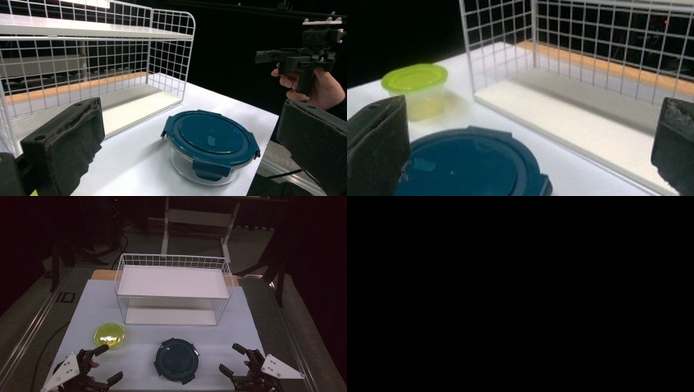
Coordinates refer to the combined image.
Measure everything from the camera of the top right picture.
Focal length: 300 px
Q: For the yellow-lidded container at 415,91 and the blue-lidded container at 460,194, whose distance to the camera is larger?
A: Between the yellow-lidded container at 415,91 and the blue-lidded container at 460,194, the one lying at greater depth is the yellow-lidded container.
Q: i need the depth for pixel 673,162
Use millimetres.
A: Pixel 673,162 lies at roughly 88mm from the camera.
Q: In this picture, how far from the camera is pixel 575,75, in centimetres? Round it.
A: From where the picture was taken, pixel 575,75 is about 57cm away.
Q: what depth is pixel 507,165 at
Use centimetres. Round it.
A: The z-distance from the camera to pixel 507,165 is 26cm.
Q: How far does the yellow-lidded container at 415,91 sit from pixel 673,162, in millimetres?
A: A straight line from pixel 673,162 to the yellow-lidded container at 415,91 would be 397mm long.
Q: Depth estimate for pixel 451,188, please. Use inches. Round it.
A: From where the picture was taken, pixel 451,188 is about 9in away.
